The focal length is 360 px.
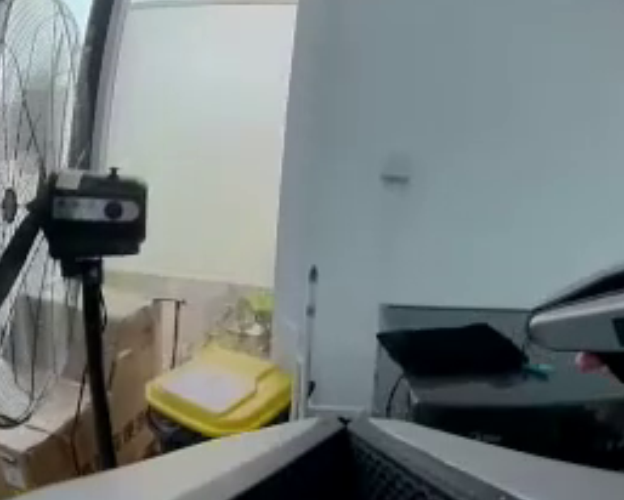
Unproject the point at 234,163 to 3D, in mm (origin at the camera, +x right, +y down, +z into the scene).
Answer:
(-321, -351, 1475)

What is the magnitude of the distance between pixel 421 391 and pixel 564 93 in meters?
1.183

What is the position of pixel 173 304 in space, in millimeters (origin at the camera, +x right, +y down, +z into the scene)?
(-522, 206, 1353)

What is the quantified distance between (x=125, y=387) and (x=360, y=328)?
804 mm

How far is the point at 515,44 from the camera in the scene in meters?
1.041

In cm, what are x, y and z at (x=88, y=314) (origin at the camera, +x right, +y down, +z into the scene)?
(-44.1, 12.7, 67.3)

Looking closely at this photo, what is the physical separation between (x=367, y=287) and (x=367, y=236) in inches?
6.54

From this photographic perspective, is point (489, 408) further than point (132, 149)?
No

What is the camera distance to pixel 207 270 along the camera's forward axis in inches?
60.07

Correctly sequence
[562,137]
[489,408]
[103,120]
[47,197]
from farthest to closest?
[103,120], [562,137], [47,197], [489,408]

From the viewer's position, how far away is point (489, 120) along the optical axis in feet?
3.552

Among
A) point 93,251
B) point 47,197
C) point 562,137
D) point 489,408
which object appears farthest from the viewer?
point 562,137

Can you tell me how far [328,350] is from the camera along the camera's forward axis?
1201mm

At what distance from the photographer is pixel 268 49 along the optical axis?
1.418 m

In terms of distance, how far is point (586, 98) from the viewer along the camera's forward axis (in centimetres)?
103.6

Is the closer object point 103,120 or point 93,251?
point 93,251

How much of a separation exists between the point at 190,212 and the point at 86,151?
0.556 meters

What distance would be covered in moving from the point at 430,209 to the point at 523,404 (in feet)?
2.578

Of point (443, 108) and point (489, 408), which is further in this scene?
point (443, 108)

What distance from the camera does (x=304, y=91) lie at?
3.687ft

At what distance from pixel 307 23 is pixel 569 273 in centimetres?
124.6

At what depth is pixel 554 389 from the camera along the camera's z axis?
457 millimetres

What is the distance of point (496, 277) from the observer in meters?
1.133
